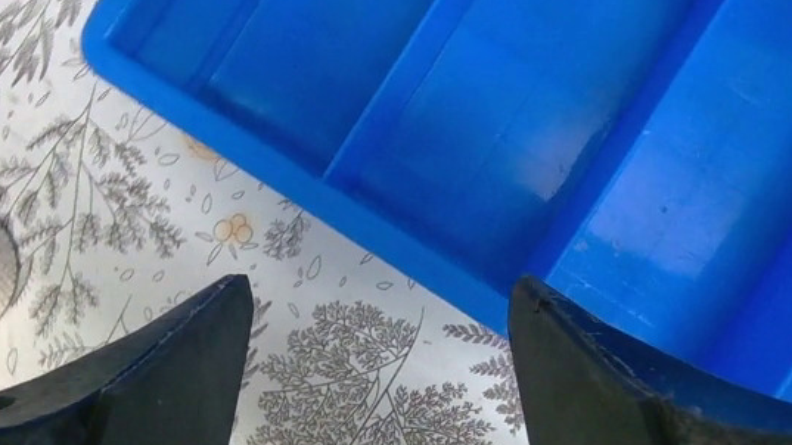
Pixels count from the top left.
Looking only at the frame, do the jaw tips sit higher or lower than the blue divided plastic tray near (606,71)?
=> lower
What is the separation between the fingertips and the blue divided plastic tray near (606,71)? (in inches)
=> 6.9 inches
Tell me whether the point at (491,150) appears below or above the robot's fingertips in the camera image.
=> above
